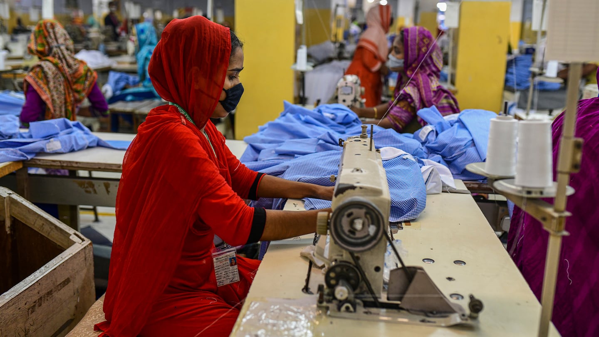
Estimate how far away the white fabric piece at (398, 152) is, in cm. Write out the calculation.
Endpoints: (380, 156), (413, 156)
Actual span ≈ 13.3 cm
Apparent span = 413 - 380 = 33 px
Focal length ≈ 510 px
Depth = focal length × actual span / apparent span = 510 × 13.3 / 33 = 205.5 cm
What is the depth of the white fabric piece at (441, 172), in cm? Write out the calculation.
Endpoints: (428, 159), (455, 188)
Actual span ≈ 16.3 cm
Apparent span = √((455 - 428)² + (188 - 159)²) = 40 px
Depth = focal length × actual span / apparent span = 510 × 16.3 / 40 = 207.8 cm
